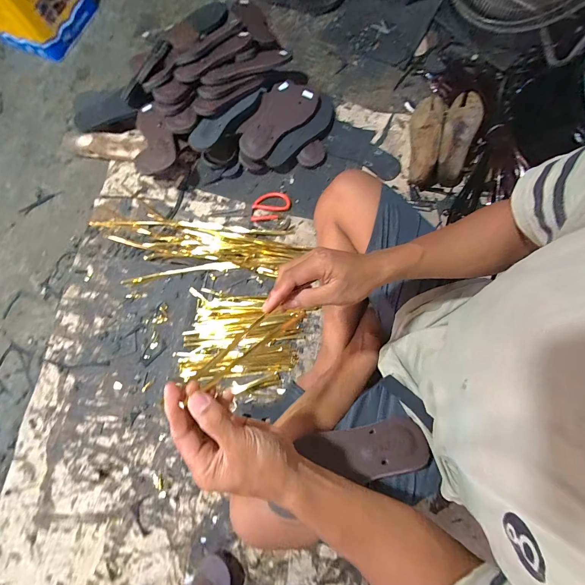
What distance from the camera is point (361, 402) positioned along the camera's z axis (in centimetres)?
48.8

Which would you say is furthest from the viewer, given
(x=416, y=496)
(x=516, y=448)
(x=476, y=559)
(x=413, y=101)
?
(x=413, y=101)

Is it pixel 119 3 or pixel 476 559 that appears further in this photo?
pixel 119 3

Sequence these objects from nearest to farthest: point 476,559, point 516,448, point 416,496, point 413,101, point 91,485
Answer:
point 516,448 < point 476,559 < point 416,496 < point 91,485 < point 413,101

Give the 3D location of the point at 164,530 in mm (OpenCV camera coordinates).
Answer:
(-265, 492, 621)

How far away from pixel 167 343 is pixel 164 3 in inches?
41.36

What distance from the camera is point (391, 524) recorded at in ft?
1.001

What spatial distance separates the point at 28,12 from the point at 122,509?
1.275 meters

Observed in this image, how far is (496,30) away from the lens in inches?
30.29

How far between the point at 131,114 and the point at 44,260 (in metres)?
0.447

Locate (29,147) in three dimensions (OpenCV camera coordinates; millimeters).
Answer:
(-752, -415, 859)

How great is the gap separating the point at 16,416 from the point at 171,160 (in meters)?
0.689

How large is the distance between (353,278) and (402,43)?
843mm

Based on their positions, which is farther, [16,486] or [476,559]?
[16,486]

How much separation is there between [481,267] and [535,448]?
0.237 meters

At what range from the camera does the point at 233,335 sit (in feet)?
2.286

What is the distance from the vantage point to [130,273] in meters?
0.741

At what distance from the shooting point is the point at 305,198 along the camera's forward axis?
2.471 ft

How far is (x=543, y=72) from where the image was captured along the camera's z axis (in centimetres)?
73.9

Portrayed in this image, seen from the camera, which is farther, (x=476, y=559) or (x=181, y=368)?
(x=181, y=368)

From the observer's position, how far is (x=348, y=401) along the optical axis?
51.1cm

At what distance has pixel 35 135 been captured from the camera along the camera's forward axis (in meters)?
0.870

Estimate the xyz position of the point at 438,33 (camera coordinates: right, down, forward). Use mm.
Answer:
(395, -701, 812)
